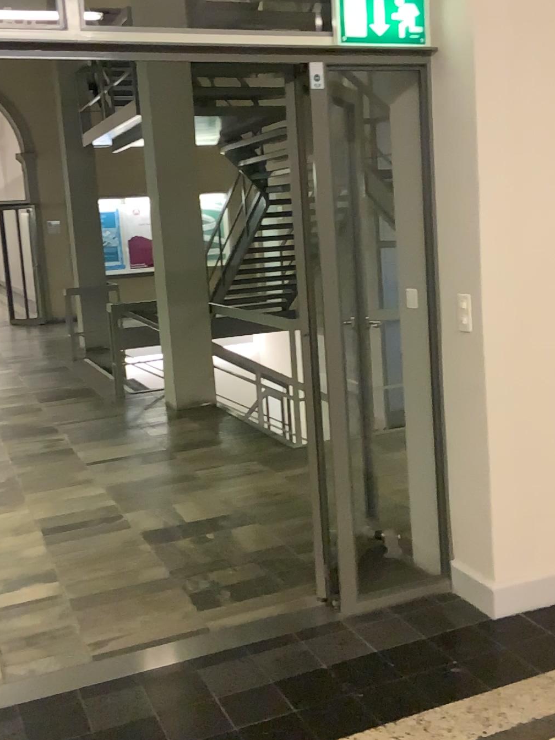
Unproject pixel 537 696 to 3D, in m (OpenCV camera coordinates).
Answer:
(0.81, 1.02, 2.78)

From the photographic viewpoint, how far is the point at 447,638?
3202 millimetres

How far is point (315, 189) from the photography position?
324 cm

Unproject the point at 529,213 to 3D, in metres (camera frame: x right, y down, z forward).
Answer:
(0.94, -0.58, 3.22)

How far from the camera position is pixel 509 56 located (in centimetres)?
309

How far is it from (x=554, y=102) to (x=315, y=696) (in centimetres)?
226

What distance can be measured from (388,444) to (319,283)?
114 cm

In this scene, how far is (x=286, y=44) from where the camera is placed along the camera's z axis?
309 centimetres

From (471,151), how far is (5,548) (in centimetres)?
295

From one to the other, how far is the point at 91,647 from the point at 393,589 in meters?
1.21

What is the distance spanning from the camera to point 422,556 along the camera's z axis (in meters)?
3.75

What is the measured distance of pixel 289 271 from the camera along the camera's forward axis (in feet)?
11.3

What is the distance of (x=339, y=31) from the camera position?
313 centimetres

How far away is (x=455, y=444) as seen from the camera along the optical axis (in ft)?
11.4

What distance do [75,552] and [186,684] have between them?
145cm

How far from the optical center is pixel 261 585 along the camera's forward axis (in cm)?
381

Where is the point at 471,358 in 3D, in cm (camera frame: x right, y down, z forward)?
(73, -4, 327)
